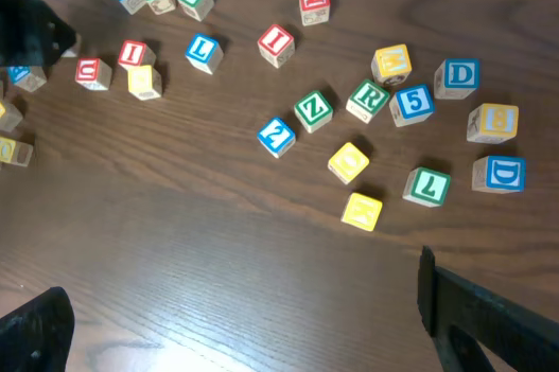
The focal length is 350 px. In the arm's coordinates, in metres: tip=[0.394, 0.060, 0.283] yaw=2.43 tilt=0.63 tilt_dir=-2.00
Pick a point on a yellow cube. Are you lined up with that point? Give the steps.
Yellow cube: pixel (363, 207)
Spot straight below the gripper: (288, 258)
Gap right in the image ~ 0.075 m
Gap up in the image ~ 0.052 m
Image right, in the arm's axes = (cos(yaw), sin(yaw)) = (cos(2.43), sin(2.43)) = (-0.757, 0.653)
Image up, in the arm's axes = (-sin(yaw), cos(yaw)) = (-0.653, -0.757)
Move = gap right * image right + gap up * image up = 0.075 * (-0.757, 0.653) + 0.052 * (-0.653, -0.757) = (-0.091, 0.010) m
New position = tip + move = (0.394, 0.060) + (-0.091, 0.010) = (0.303, 0.070) m
Distance to move = sqrt((-0.091)**2 + 0.010**2) = 0.092 m
Lined up (within 0.02 m)? 0.092 >= 0.02, so no
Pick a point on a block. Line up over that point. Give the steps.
Block: pixel (498, 170)
Spot straight below the gripper: (288, 258)
Gap right in the image ~ 0.196 m
Gap up in the image ~ 0.083 m
Image right, in the arm's axes = (cos(yaw), sin(yaw)) = (cos(2.43), sin(2.43)) = (-0.757, 0.653)
Image up, in the arm's axes = (-sin(yaw), cos(yaw)) = (-0.653, -0.757)
Move = gap right * image right + gap up * image up = 0.196 * (-0.757, 0.653) + 0.083 * (-0.653, -0.757) = (-0.203, 0.065) m
New position = tip + move = (0.394, 0.060) + (-0.203, 0.065) = (0.191, 0.125) m
Distance to move = sqrt((-0.203)**2 + 0.065**2) = 0.213 m
Lined up before moving (within 0.02 m)? 0.213 >= 0.02, so no
